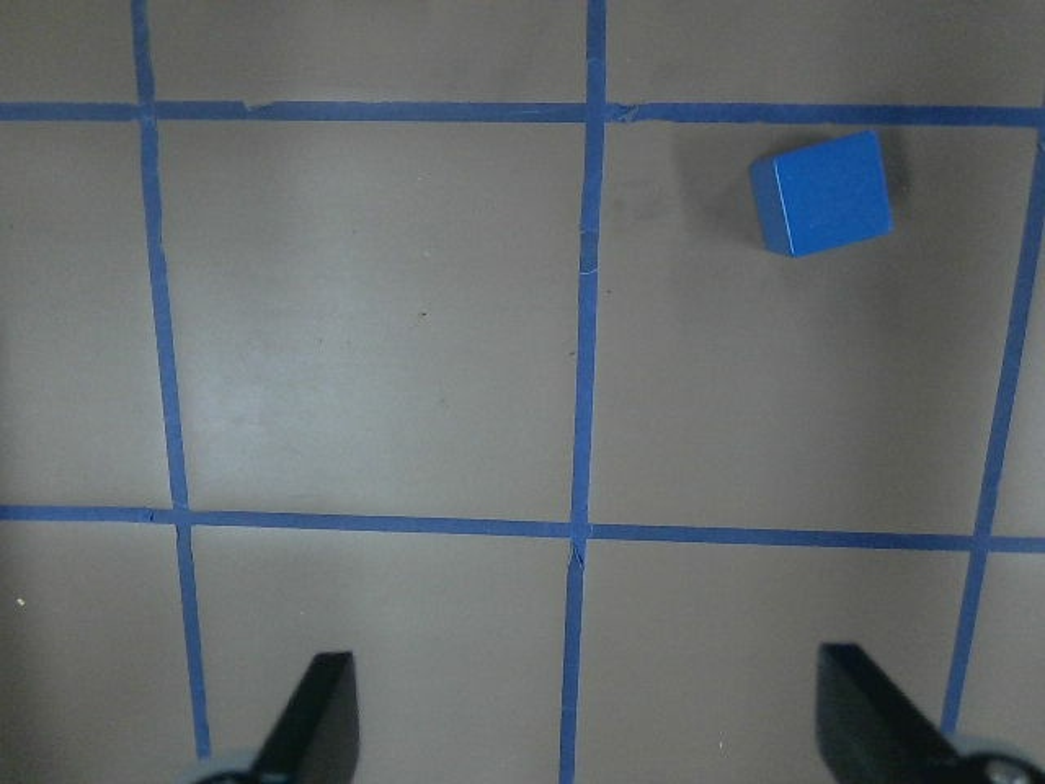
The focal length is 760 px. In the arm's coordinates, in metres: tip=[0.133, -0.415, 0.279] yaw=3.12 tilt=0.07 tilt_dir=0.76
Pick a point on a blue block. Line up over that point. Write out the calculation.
Blue block: at (822, 196)
Spot straight below the gripper: (572, 411)
Error right in the image ≈ 0.120 m
Error up in the image ≈ 0.113 m
Image right, in the arm's axes = (cos(yaw), sin(yaw)) = (cos(3.12), sin(3.12)) = (-1.000, 0.022)
Image up, in the arm's axes = (-sin(yaw), cos(yaw)) = (-0.022, -1.000)
Move = error right · image right + error up · image up = 0.120 · (-1.000, 0.022) + 0.113 · (-0.022, -1.000) = (-0.122, -0.110) m
Target = tip + move = (0.133, -0.415) + (-0.122, -0.110) = (0.011, -0.525) m
Distance to move = √((-0.122)² + (-0.110)²) = 0.164 m
Already lined up (within 0.02 m)? 0.164 ≥ 0.02, so no
